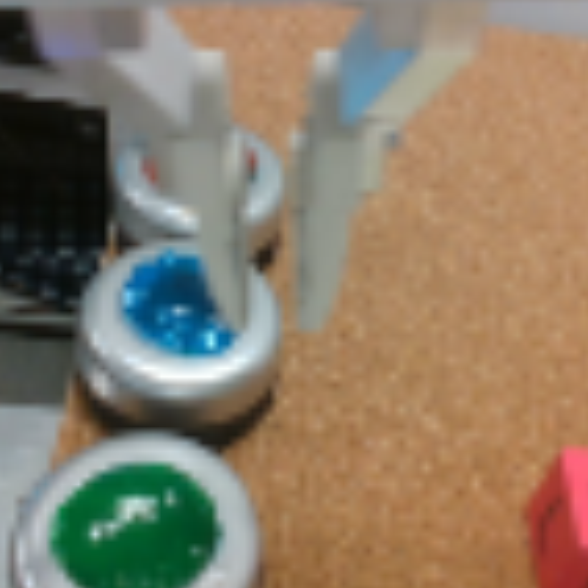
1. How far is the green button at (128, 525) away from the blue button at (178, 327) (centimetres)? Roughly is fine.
7 centimetres.
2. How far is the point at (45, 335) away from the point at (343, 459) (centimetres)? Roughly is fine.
134 centimetres.
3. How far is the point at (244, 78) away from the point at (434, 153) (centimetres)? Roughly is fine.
11 centimetres.
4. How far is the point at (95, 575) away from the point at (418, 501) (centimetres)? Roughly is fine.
12 centimetres.
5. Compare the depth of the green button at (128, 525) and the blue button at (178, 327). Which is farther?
The blue button.
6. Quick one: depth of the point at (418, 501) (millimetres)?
298 millimetres.
